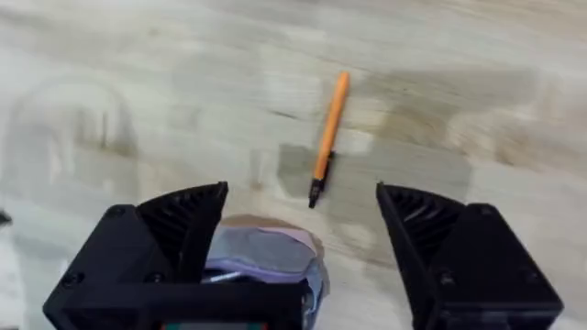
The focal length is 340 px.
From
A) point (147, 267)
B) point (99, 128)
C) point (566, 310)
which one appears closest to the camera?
point (147, 267)

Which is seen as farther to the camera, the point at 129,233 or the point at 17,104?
the point at 17,104

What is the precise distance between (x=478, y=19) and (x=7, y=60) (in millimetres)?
542

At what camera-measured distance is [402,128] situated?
0.34 metres

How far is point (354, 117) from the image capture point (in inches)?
13.69

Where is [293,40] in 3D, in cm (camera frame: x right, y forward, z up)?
(-0.4, 35.0, 12.5)

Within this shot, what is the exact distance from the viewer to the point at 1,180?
44.2 centimetres

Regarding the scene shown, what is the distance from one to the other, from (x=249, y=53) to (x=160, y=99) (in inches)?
4.64

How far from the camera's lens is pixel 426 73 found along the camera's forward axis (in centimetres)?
33.0

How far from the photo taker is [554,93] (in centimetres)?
31.1

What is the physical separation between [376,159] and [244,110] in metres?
0.15

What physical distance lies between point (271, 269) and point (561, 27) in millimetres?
358

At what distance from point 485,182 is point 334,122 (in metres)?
0.16

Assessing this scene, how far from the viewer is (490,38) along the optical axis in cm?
31.6

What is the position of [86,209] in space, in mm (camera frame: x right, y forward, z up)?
(-267, 424, -62)

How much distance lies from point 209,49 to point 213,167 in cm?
13.1

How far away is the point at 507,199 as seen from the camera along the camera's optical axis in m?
0.33

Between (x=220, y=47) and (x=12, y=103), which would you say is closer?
(x=220, y=47)

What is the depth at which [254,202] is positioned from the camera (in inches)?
14.96

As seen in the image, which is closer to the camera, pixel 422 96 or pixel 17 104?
pixel 422 96

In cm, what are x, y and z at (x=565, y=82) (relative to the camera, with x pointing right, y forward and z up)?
(24.7, 30.9, 7.2)

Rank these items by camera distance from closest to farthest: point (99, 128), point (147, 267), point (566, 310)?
point (147, 267) < point (566, 310) < point (99, 128)

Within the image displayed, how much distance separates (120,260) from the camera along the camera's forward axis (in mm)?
118
